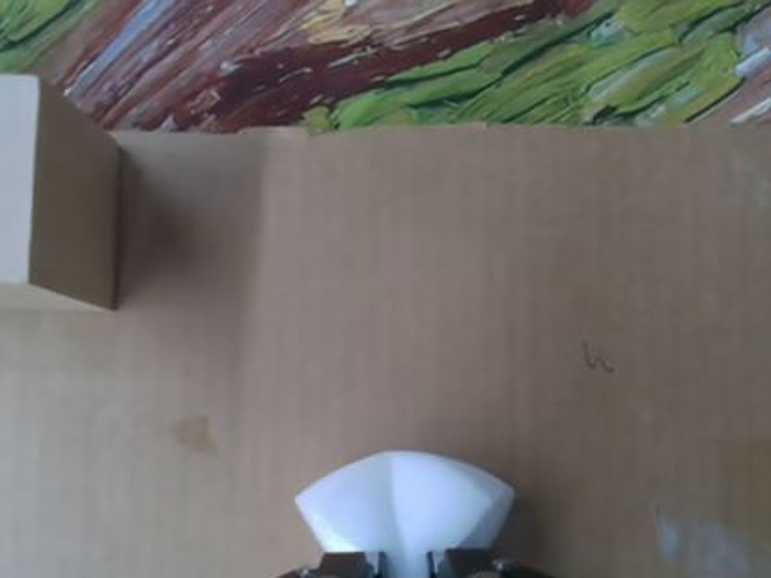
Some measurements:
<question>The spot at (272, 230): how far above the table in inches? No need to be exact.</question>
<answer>0in.</answer>
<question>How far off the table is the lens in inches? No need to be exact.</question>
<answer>11in.</answer>
